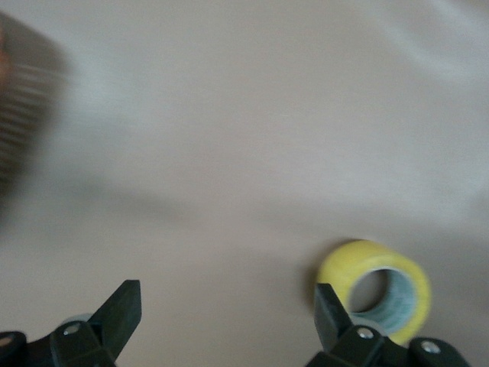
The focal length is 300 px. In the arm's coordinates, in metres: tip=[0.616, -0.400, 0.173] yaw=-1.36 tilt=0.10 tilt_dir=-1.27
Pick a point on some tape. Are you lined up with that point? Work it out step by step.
Tape: at (401, 313)
Spot straight below the gripper: (222, 229)
Error right in the picture ~ 0.206 m
Error up in the picture ~ -0.102 m
Picture right, in the arm's axes = (cos(yaw), sin(yaw)) = (cos(-1.36), sin(-1.36)) = (0.209, -0.978)
Picture up, in the arm's axes = (-sin(yaw), cos(yaw)) = (0.978, 0.209)
Move = error right * picture right + error up * picture up = 0.206 * (0.209, -0.978) + (-0.102) * (0.978, 0.209) = (-0.057, -0.223) m
New position = tip + move = (0.616, -0.400) + (-0.057, -0.223) = (0.559, -0.623) m
Distance to move = sqrt((-0.057)**2 + (-0.223)**2) = 0.230 m
Lined up (within 0.02 m)? 0.230 >= 0.02, so no
